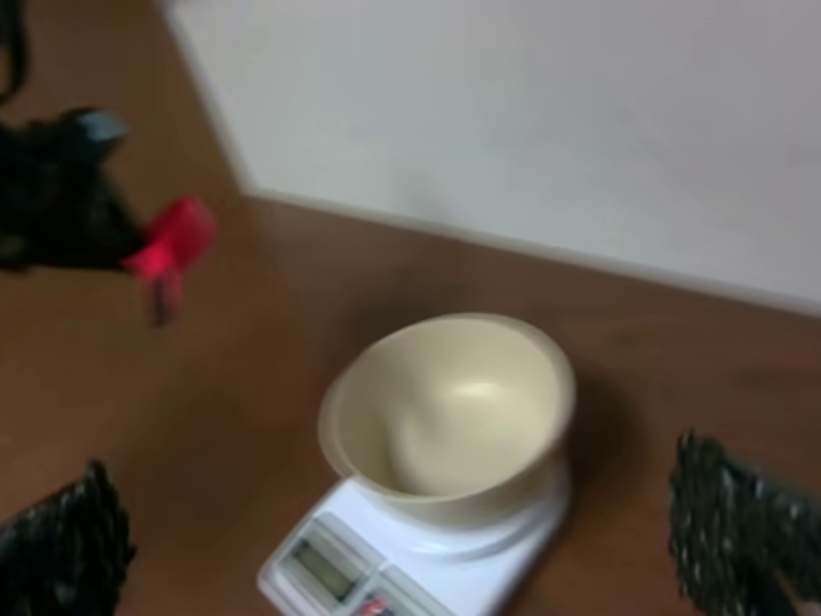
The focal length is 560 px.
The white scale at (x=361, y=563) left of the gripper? Yes
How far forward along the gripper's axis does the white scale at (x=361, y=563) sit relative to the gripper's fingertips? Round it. 21 centimeters
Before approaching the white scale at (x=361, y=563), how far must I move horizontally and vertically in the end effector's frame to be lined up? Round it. Left 2 centimeters, then down 26 centimeters
